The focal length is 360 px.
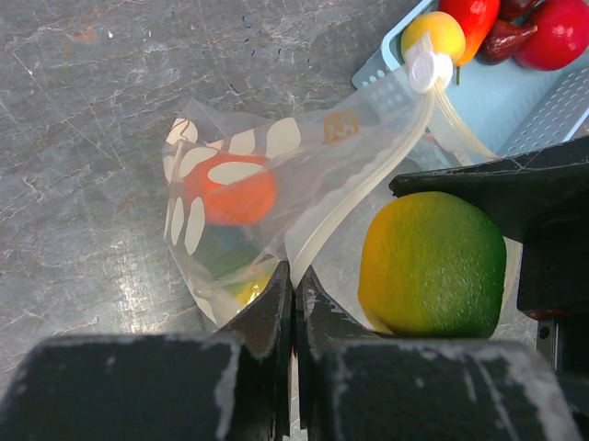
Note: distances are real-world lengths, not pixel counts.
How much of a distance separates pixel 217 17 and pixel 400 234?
31.1 centimetres

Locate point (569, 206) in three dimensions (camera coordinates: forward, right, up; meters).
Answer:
(0.150, 0.113, 0.006)

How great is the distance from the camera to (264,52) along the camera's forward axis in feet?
1.183

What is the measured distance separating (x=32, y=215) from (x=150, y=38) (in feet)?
0.614

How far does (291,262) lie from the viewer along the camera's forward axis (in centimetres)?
13.6

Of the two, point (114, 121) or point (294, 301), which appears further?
point (114, 121)

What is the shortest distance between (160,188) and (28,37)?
0.533 ft

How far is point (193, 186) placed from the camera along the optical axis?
1.031 ft

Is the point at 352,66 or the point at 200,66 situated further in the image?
the point at 352,66

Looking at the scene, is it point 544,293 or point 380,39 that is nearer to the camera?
point 544,293

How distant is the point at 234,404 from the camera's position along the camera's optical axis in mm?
34

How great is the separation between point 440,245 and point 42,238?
1.030 feet

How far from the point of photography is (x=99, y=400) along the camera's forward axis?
0.030 metres

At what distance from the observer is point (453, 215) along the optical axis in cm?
14.5

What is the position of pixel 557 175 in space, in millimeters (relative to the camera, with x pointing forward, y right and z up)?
(138, 100, 17)

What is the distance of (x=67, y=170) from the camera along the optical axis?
11.99 inches

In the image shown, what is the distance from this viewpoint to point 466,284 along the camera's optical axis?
13.3 centimetres
